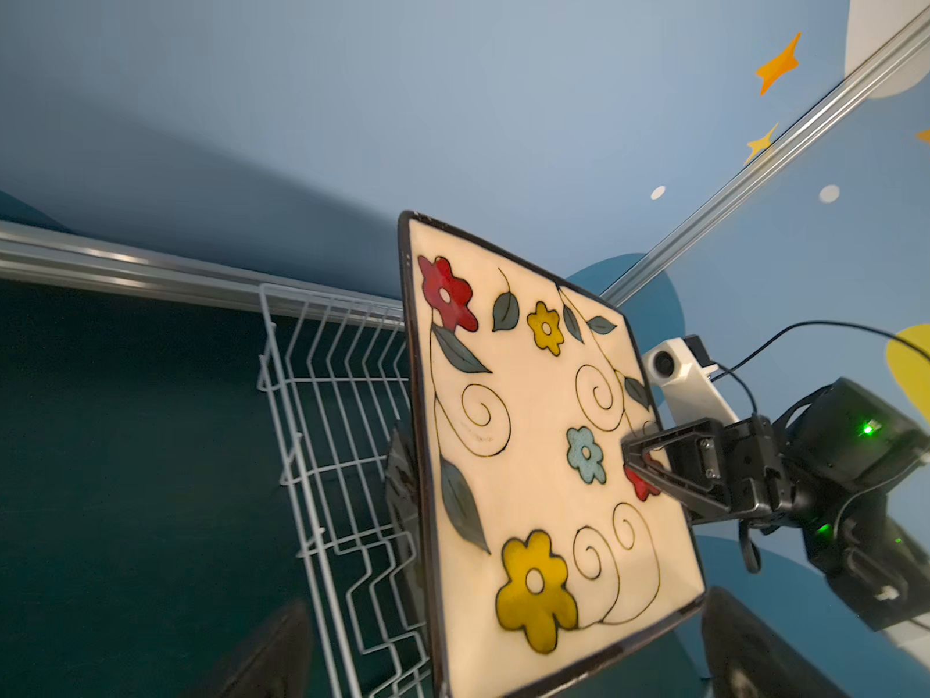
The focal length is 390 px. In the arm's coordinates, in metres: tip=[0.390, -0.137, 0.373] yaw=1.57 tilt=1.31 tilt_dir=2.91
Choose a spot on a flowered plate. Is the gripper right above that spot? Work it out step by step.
Flowered plate: pixel (562, 568)
Where the gripper would land: below the picture
Gap right in the picture ≈ 0.088 m
Gap up in the picture ≈ 0.045 m
Picture right, in the arm's axes = (cos(yaw), sin(yaw)) = (cos(1.57), sin(1.57)) = (0.001, 1.000)
Picture up, in the arm's axes = (-sin(yaw), cos(yaw)) = (-1.000, 0.001)
Move = gap right * picture right + gap up * picture up = 0.088 * (0.001, 1.000) + 0.045 * (-1.000, 0.001) = (-0.045, 0.088) m
Goal = tip + move = (0.390, -0.137) + (-0.045, 0.088) = (0.345, -0.049) m
Length of the move = sqrt((-0.045)^2 + 0.088^2) = 0.099 m
Lined up (within 0.02 m)? 0.099 >= 0.02, so no
